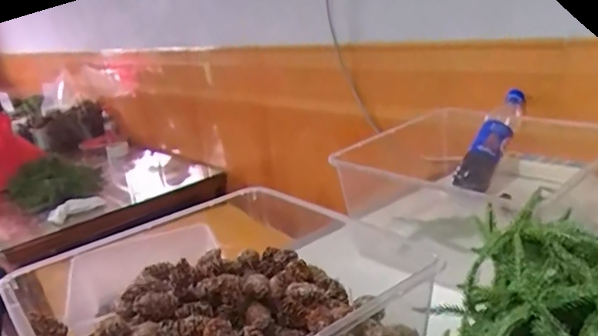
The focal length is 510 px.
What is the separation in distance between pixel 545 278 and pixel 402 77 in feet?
3.12

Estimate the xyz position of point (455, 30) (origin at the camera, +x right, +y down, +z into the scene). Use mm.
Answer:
(433, -382, 1416)

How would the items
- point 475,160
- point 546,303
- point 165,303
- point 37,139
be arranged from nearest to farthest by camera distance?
point 546,303 → point 165,303 → point 475,160 → point 37,139

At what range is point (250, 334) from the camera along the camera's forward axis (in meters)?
0.44

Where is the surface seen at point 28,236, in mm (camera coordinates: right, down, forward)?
(-817, 208, 1546)

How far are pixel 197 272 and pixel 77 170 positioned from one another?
61.83 inches

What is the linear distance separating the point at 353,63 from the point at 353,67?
1.5 cm

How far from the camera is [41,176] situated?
1806mm

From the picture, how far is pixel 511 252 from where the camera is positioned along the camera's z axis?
0.43m

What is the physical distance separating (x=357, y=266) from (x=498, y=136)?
373mm

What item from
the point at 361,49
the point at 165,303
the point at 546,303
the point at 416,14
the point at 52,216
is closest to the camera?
the point at 546,303

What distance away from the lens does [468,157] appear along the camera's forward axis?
0.88 m

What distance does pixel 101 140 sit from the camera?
260.1 centimetres

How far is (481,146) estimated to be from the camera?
0.89 meters

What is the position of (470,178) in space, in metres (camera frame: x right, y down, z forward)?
(0.294, 0.018, 0.874)

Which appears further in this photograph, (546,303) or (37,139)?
(37,139)

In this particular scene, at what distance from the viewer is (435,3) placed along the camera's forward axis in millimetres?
1348

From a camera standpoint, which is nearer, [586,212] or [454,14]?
[586,212]

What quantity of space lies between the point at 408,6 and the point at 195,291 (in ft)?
3.39

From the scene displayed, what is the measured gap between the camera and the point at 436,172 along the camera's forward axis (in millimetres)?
920

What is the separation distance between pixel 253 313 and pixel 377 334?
11.5cm

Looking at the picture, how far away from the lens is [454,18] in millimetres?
1392

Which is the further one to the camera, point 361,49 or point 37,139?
point 37,139
